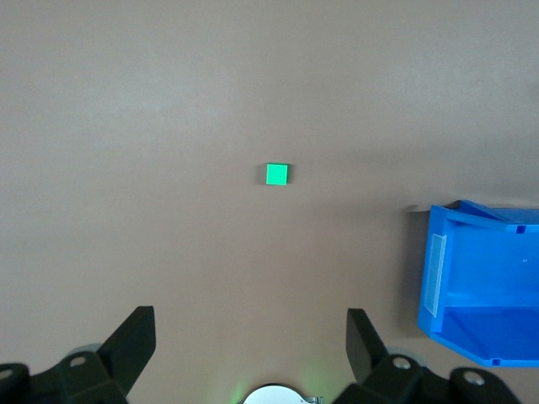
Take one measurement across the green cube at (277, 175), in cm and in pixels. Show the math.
Actual size: about 3.7 cm
Edge pixels: (277, 163), (277, 184)
Size in pixels = 184 - 163 = 21 px
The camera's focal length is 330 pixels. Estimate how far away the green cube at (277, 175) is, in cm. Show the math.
Distance from the camera = focal length * actual size / size in pixels = 330 * 3.7 / 21 = 58.1 cm
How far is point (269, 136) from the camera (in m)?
0.59
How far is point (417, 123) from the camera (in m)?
0.57
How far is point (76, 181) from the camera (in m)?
0.62
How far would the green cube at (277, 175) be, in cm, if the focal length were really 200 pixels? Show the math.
Distance from the camera = focal length * actual size / size in pixels = 200 * 3.7 / 21 = 35.2 cm
